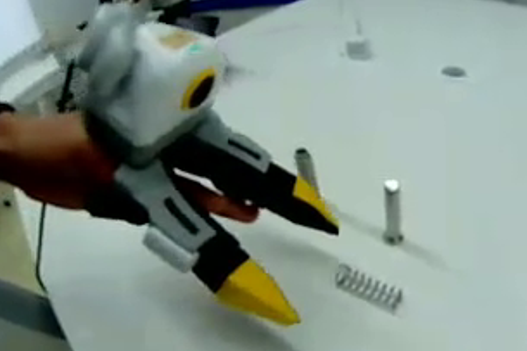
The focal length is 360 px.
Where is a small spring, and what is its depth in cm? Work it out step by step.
Position in the image: (351, 280)
Opposite edges: (335, 273), (400, 301)
Apparent span = √((400 − 335)² + (301 − 273)²) = 71 px
Actual span ≈ 5.4 cm
Depth = focal length × actual span ÷ apparent span = 360 × 5.4 ÷ 71 = 27.4 cm
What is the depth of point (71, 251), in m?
0.36
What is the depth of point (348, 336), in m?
0.24
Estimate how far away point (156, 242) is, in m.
0.17
